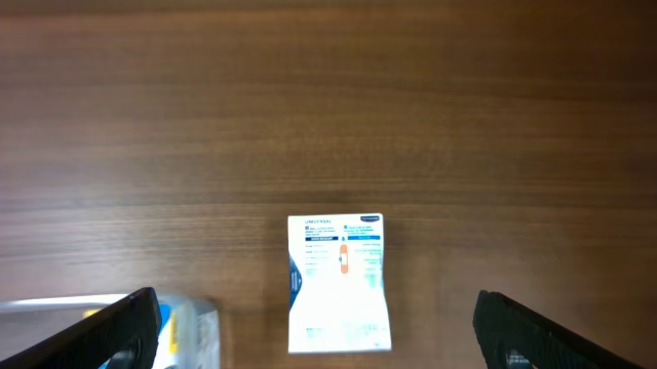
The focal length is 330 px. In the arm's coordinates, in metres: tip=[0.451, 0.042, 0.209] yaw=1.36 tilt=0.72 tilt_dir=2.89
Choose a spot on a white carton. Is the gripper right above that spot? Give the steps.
White carton: at (339, 308)
Going straight down, the gripper lands at: (319, 292)
Error right in the image ≈ 0.015 m
Error up in the image ≈ -0.012 m
Image right, in the arm's axes = (cos(yaw), sin(yaw)) = (cos(1.36), sin(1.36)) = (0.209, 0.978)
Image up, in the arm's axes = (-sin(yaw), cos(yaw)) = (-0.978, 0.209)
Move = error right · image right + error up · image up = 0.015 · (0.209, 0.978) + (-0.012) · (-0.978, 0.209) = (0.015, 0.012) m
Target = tip + move = (0.451, 0.042) + (0.015, 0.012) = (0.466, 0.054) m
Distance to move = √(0.015² + 0.012²) = 0.019 m
Lined up (within 0.02 m)? 0.019 < 0.02, so yes
